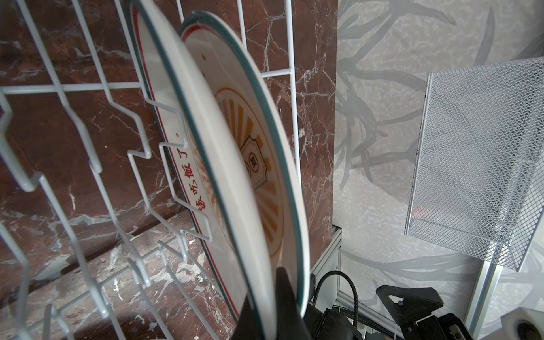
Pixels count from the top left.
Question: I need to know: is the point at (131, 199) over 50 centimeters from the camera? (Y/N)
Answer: N.

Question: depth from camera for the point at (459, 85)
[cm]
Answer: 41.3

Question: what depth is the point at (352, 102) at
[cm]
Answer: 56.8

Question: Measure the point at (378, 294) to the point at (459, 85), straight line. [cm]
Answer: 45.3

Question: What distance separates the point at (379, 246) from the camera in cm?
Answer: 63.7

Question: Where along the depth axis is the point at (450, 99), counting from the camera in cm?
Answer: 42.9

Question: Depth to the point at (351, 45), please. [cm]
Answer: 52.9

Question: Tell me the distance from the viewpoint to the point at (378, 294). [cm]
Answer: 24.4

